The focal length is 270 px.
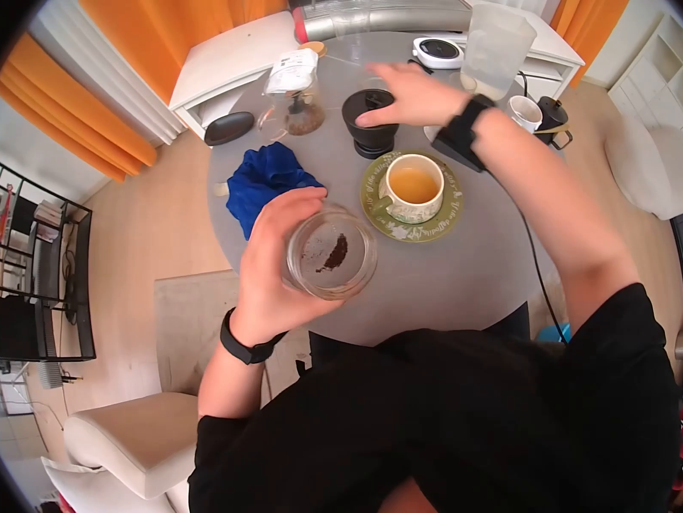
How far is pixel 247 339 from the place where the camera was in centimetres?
23.8

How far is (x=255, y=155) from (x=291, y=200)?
0.27 m

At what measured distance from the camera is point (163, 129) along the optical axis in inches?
45.33

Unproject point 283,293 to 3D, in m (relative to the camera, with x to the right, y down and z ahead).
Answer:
(-0.047, 0.030, 0.212)

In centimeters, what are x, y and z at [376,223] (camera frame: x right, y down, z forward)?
(5.2, -4.9, 38.9)

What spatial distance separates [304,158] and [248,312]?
343 millimetres

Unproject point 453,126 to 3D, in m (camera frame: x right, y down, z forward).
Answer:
(0.110, -0.131, 0.224)

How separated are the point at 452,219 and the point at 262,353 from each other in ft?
1.06

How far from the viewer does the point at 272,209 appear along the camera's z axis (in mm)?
198

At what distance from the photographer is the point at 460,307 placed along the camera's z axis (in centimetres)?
37.3

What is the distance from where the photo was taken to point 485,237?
0.40m

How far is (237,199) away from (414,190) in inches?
10.90

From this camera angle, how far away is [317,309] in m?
0.23

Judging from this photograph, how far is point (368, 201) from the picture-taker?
0.40 meters

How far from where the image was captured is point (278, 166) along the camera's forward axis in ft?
1.34

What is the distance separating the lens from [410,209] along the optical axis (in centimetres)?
36.0
